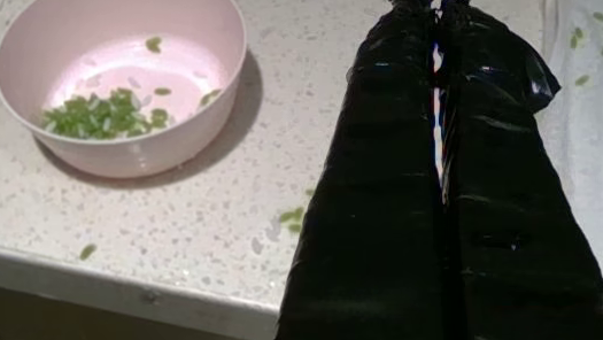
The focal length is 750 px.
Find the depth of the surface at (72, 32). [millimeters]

Around 402 mm

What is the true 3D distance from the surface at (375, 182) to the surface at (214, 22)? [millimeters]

Around 312 mm

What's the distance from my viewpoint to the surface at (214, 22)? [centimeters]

Around 39.3 cm

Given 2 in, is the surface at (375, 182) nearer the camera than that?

No

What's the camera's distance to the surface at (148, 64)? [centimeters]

Around 41.5 cm

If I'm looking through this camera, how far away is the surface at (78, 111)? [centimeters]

Around 38.9 cm

